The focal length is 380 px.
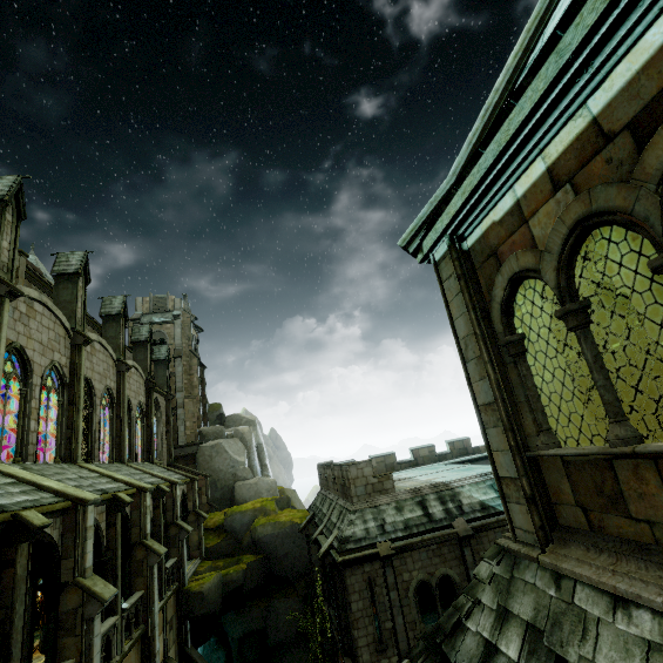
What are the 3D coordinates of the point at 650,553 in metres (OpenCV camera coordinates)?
(2.52, 1.74, 2.92)

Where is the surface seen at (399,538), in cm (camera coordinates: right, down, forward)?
(311, 928, 1705)

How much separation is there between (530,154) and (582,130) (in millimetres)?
545

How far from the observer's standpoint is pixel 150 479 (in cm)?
2185

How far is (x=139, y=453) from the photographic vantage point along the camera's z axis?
28.8 metres

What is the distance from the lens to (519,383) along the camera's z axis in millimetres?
4212

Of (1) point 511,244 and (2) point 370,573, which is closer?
(1) point 511,244

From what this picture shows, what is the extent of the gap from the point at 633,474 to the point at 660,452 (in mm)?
432

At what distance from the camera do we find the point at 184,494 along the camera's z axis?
2791 cm

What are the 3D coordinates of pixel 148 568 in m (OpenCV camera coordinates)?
(-7.93, 10.29, 16.81)

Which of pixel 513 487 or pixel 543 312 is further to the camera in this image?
pixel 543 312

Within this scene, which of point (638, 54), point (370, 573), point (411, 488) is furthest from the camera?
point (411, 488)

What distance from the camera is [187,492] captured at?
94.0 ft

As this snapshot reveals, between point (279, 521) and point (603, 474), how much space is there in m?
29.3

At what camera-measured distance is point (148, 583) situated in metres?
16.6

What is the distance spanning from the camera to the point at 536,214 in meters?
3.65

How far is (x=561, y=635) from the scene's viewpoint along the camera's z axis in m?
3.29

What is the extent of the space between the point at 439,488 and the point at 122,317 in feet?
76.4

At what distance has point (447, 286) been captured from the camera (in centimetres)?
523

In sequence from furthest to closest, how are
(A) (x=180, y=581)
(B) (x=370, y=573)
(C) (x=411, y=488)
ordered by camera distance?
(A) (x=180, y=581) → (C) (x=411, y=488) → (B) (x=370, y=573)

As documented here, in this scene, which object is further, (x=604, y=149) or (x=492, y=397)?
(x=492, y=397)

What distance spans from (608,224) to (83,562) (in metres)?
15.3

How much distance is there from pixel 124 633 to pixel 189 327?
101 feet
